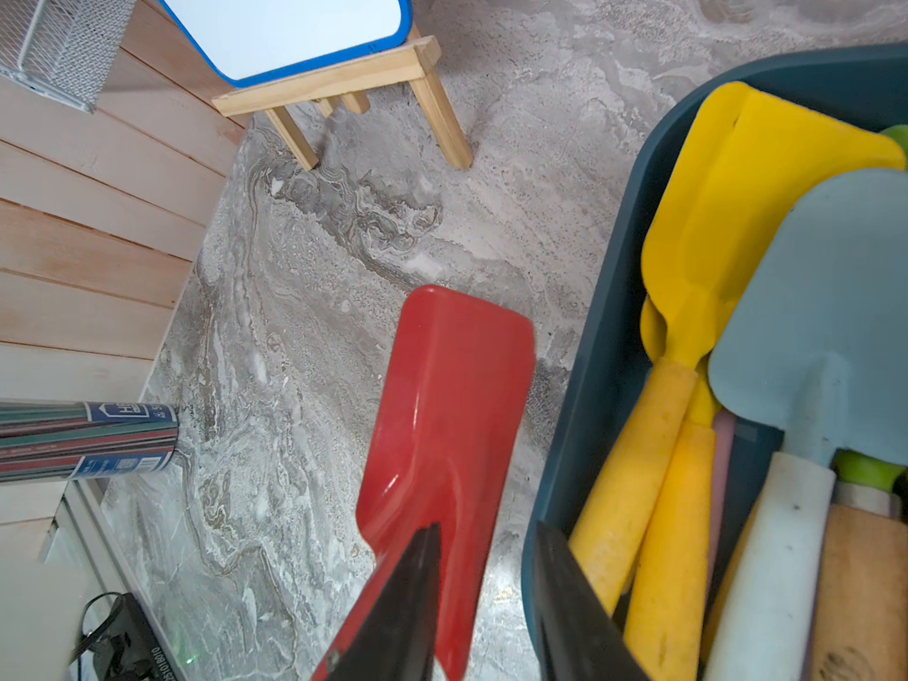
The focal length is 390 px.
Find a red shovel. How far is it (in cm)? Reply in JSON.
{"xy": [416, 471], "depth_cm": 11.4}
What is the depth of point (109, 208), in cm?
45.8
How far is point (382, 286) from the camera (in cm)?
31.4
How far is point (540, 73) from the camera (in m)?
0.282
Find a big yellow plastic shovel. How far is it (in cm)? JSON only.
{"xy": [761, 150], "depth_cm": 15.3}
